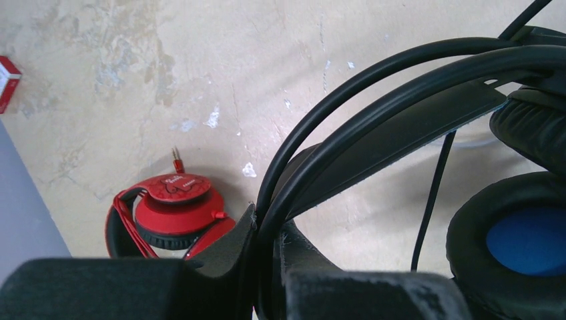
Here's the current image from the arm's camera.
Point 71,208 or the blue ear cup at pixel 526,240: which one is farther away from the camera? Use a full sentence.
Between the blue ear cup at pixel 526,240 and point 71,208, the one that lies farther from the camera is point 71,208.
At what distance from the camera does point 111,133 appear? A rough figure will do. Use a full sentence.
Seen from the camera, point 111,133 lies at a depth of 366 mm.
What's the depth to point 73,239? A rough figure will do. Tell me briefly.
Point 73,239 lies at roughly 427 mm from the camera.
Estimate the true distance between point 71,208 and the blue ear cup at pixel 526,240. A rough figure will do. Use a full sentence.
Point 71,208 and the blue ear cup at pixel 526,240 sit about 522 mm from each other.
Please determine whether point 149,209 is closer to the camera than point 199,63. Write 1 for yes and 0 for no.
1
depth check: point 65,262 beyond point 241,283? Write 1 for yes and 0 for no.
0
